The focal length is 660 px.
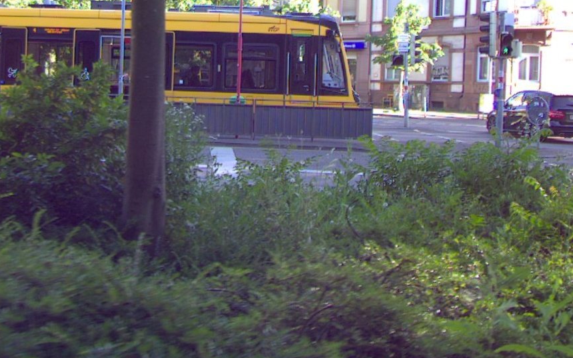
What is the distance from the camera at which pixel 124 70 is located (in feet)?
13.7

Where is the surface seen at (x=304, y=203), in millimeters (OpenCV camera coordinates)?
(133, 199, 5894)

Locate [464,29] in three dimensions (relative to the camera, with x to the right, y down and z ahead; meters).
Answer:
(10.18, -8.43, 39.98)

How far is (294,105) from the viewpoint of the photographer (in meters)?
16.1

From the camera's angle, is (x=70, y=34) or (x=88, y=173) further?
(x=70, y=34)

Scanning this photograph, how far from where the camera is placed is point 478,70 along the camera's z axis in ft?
132

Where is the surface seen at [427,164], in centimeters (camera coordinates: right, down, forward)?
(150, -17, 763)

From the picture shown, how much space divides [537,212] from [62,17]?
575 inches

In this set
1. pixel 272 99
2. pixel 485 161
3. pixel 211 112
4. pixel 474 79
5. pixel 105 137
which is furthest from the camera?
pixel 474 79

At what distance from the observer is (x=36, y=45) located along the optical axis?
19.6m

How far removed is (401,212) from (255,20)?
1294 centimetres

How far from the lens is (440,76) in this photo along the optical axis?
136ft

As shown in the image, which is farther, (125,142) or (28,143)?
(28,143)

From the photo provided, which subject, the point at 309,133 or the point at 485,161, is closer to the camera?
the point at 485,161

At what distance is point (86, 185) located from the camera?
16.4ft

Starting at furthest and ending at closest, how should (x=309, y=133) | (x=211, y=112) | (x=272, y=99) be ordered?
(x=272, y=99) > (x=309, y=133) > (x=211, y=112)

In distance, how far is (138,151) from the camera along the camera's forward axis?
4244 mm

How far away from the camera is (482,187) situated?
23.0ft

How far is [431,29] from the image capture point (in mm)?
41469

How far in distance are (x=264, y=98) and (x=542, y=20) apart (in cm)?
2331

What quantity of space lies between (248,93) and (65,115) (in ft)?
42.2

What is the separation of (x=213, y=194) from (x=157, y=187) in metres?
0.48

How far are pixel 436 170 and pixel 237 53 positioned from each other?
10.9 meters
